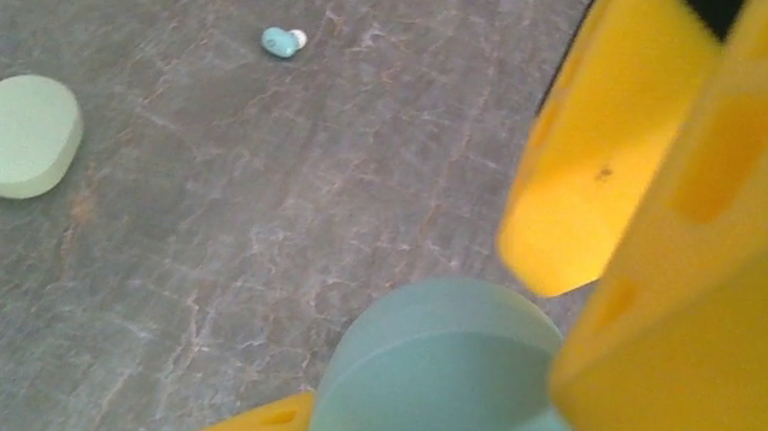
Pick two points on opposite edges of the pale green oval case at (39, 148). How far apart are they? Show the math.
Physical size: about 5.9 cm
Endpoints: (39, 75), (39, 194)
Size in pixels = 194 - 75 = 119 px
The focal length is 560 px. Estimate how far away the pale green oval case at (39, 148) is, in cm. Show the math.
Depth = focal length * physical size / size in pixels = 560 * 5.9 / 119 = 27.8 cm
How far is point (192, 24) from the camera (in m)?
0.339
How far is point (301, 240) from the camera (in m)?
0.311
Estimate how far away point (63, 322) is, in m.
0.254
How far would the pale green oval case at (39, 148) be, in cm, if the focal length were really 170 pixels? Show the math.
Depth = focal length * physical size / size in pixels = 170 * 5.9 / 119 = 8.4 cm
